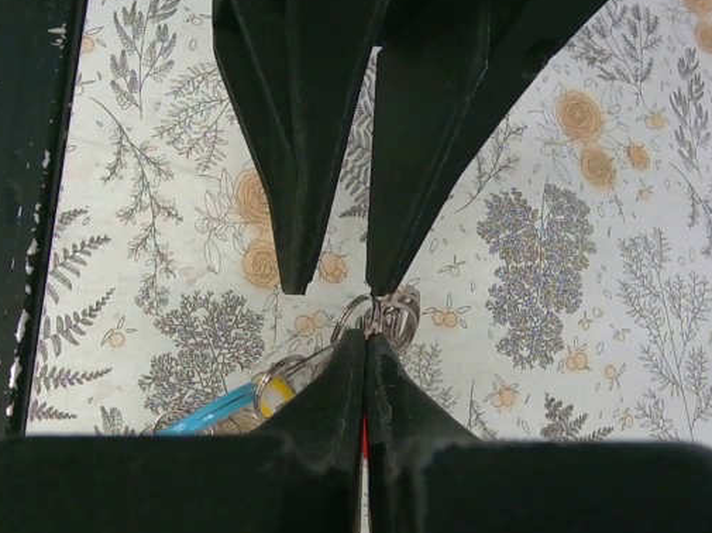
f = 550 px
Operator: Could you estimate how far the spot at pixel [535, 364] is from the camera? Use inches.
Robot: 13.8 in or so.
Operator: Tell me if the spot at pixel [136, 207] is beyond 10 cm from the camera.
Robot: yes
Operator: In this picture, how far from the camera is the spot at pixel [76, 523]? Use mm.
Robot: It's about 31 mm away.
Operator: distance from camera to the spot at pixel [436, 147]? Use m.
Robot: I'd say 0.136 m.
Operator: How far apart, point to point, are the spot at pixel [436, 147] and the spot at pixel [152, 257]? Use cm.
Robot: Around 21.8 cm.
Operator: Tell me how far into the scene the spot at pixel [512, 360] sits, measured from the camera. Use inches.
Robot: 13.6 in from the camera.
